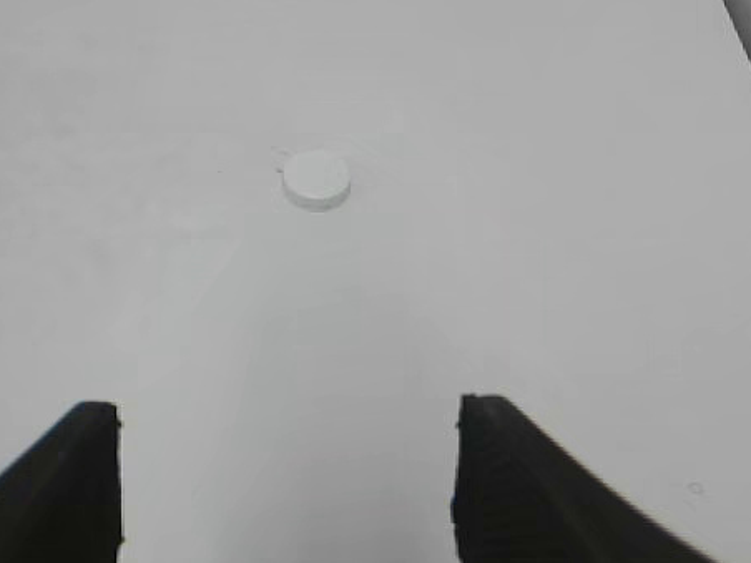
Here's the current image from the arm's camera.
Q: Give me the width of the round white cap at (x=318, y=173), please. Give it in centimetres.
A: From the image, the width of the round white cap at (x=318, y=173) is estimated at 3.7 centimeters.
